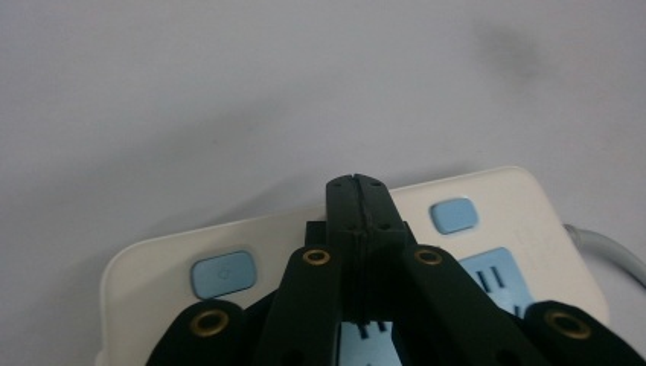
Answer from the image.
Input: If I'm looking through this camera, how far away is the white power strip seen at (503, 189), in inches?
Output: 5.3 inches.
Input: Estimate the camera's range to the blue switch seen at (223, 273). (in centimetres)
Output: 9.7 centimetres.
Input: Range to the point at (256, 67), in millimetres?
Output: 169 millimetres.
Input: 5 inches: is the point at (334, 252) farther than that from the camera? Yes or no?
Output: No.
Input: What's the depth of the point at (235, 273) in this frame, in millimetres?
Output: 97 millimetres.
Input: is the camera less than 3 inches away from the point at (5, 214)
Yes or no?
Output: No.
